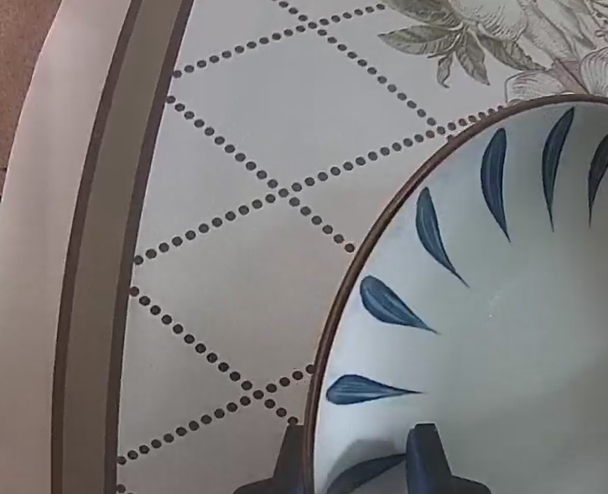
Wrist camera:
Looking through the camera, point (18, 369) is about 154 millimeters away.
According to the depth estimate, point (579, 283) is 145 millimeters from the camera.
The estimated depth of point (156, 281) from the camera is 164 millimeters.
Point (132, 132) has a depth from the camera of 169 millimeters.
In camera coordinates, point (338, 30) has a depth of 184 millimeters.
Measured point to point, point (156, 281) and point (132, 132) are 52 millimeters apart.
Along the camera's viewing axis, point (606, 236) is 148 millimeters out.
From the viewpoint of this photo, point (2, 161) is 162 millimeters away.
